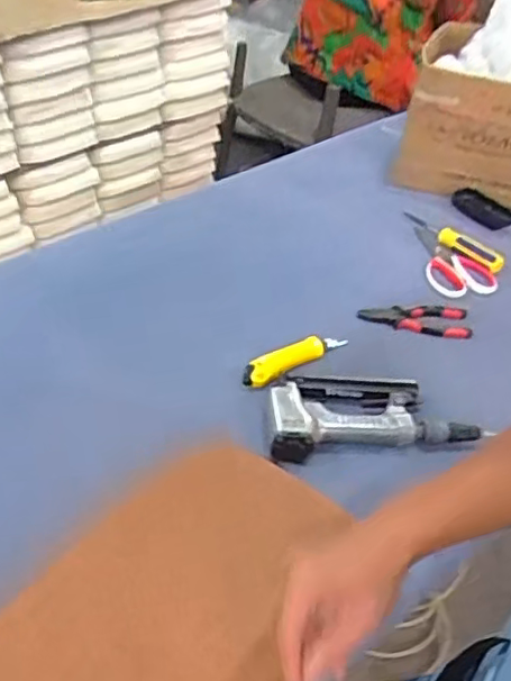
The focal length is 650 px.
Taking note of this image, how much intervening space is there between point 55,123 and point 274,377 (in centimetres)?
111.5

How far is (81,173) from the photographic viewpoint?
1799mm

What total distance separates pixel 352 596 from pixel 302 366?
1.549 feet

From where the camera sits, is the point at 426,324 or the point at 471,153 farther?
the point at 471,153

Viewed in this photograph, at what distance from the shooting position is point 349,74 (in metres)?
2.313

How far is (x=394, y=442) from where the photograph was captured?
2.589 feet

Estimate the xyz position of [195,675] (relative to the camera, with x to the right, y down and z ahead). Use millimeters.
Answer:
(-46, 266, 482)

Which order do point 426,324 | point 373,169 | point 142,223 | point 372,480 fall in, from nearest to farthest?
point 372,480 → point 426,324 → point 142,223 → point 373,169

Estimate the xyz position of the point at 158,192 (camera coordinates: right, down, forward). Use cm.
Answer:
(-29.0, -42.1, 202.6)

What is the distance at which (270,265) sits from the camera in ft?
3.687

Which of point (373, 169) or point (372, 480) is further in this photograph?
point (373, 169)

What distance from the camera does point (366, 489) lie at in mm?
776

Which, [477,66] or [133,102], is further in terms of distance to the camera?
[133,102]

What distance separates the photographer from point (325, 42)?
218.6cm

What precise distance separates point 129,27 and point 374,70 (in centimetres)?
82.4

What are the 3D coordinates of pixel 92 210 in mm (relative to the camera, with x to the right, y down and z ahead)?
(-456, -350, 1882)

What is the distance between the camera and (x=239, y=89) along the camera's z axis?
7.740 ft

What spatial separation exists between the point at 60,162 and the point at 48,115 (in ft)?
0.407

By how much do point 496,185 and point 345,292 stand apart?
1.121ft

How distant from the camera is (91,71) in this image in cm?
166.2

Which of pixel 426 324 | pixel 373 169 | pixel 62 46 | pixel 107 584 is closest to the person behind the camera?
pixel 107 584

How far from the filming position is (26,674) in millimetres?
459

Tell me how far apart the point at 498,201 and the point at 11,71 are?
1061 mm
